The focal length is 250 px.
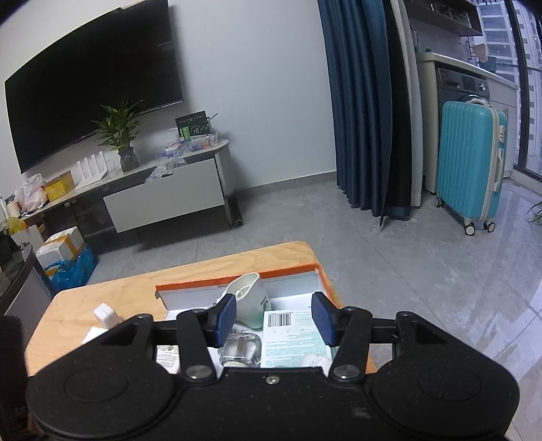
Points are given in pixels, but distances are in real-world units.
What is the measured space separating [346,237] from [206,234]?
0.74m

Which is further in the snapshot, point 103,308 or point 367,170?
point 367,170

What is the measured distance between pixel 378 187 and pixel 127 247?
1.46 metres

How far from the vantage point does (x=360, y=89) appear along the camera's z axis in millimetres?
1005

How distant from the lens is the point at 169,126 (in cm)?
135.4

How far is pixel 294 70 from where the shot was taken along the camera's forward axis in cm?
129.9

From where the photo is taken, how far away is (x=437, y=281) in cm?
80.4

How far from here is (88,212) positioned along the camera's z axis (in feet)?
3.95

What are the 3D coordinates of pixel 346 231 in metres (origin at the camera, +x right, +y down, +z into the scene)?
(0.351, -0.038, 1.193)

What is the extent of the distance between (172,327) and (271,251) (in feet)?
1.20

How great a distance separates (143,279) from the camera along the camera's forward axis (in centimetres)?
43.0

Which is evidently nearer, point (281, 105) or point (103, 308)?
point (103, 308)

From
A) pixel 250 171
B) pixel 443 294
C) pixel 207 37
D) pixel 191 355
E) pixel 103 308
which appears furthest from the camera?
pixel 250 171

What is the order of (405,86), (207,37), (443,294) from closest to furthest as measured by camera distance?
1. (443,294)
2. (405,86)
3. (207,37)

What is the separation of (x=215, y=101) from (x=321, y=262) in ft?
3.65

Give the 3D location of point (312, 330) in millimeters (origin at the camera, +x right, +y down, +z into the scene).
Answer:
(40, 94, 250)

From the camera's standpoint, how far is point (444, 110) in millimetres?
974

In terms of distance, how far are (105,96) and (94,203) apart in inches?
25.69

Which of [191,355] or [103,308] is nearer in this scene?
[191,355]

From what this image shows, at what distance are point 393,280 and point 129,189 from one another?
1.20 metres

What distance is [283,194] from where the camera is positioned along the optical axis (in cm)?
167.1

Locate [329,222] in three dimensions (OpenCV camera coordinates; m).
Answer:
(0.290, -0.088, 1.297)

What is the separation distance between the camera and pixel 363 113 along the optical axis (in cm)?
106.3
